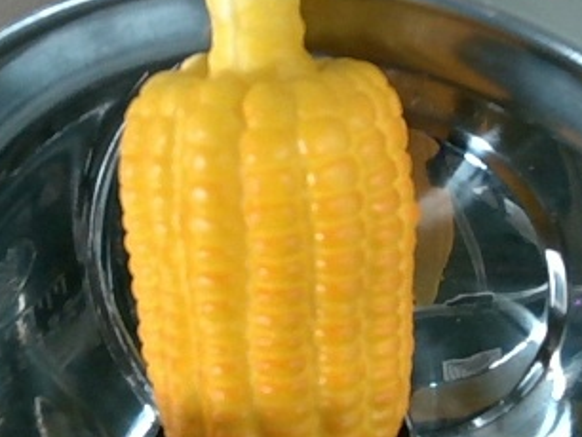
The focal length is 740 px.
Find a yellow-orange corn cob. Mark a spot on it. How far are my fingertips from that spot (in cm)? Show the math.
Where the fingertips would meet: at (292, 424), depth ~ 16.4 cm
Yellow-orange corn cob: at (271, 325), depth ~ 11.8 cm
Ahead = object depth - fingertip depth = 11.8 - 16.4 = -4.6 cm
Right of the fingertips ~ 0.0 cm
Down from the fingertips ~ -3.3 cm
Straight-line distance = sqrt(ahead**2 + right**2 + down**2) = sqrt((-4.6)**2 + 0.0**2 + (-3.3)**2) = 5.7 cm
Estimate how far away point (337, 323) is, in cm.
12.0
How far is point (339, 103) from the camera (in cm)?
11.8
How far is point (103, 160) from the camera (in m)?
0.182
